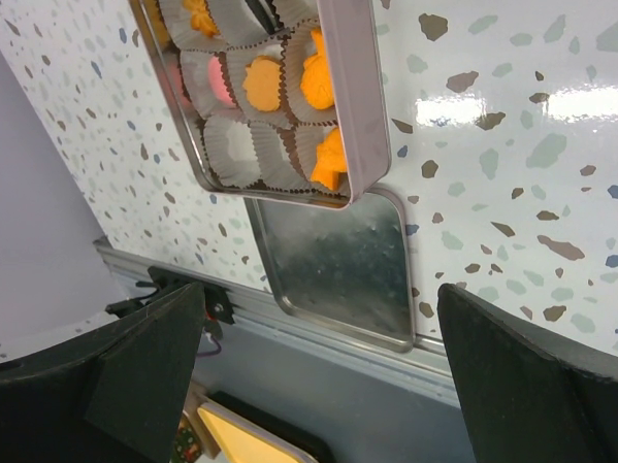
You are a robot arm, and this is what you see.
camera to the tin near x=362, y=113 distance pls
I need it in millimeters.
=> 279
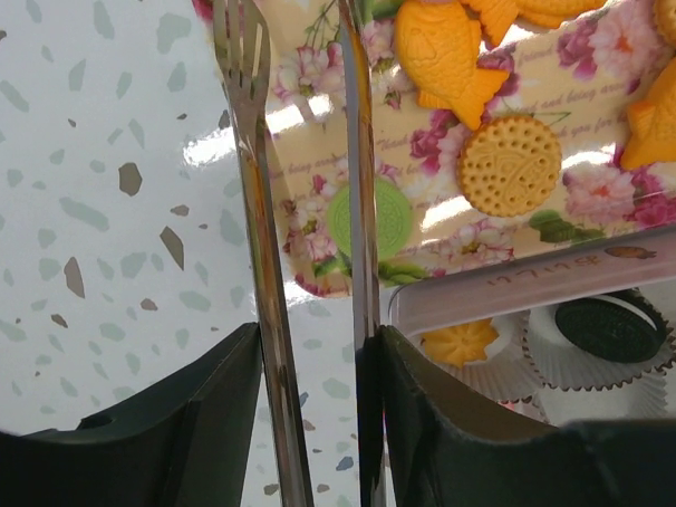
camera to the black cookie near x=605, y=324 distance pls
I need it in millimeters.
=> 203
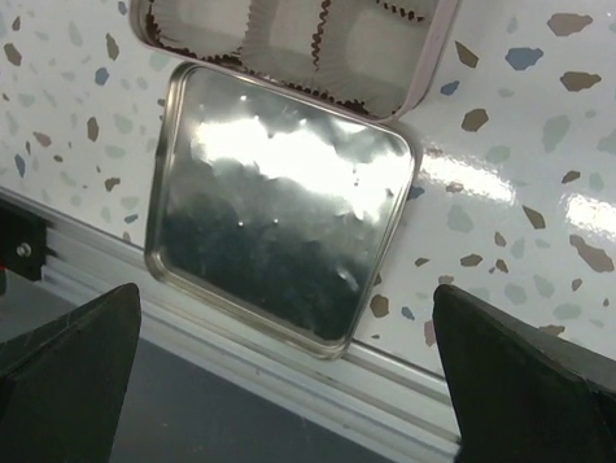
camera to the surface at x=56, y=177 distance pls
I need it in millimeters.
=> 452
